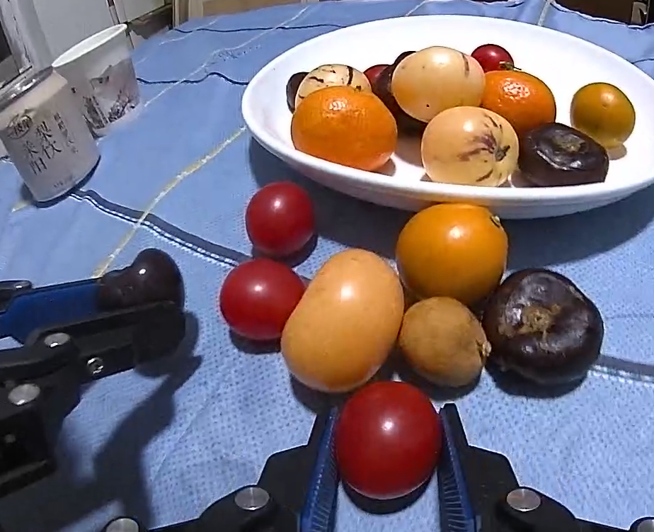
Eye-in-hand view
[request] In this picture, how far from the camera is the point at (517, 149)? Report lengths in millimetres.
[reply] The point at (517, 149) sits about 169 mm away.
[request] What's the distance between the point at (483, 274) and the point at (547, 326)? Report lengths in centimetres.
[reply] Around 2.6 cm.
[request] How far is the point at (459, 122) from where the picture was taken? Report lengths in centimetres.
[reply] Its depth is about 16.2 cm.
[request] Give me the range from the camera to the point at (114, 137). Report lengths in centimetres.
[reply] Looks like 33.3 cm.
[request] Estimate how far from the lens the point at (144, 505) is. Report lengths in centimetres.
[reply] Around 12.3 cm.
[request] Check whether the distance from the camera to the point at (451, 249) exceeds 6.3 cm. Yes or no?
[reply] Yes.
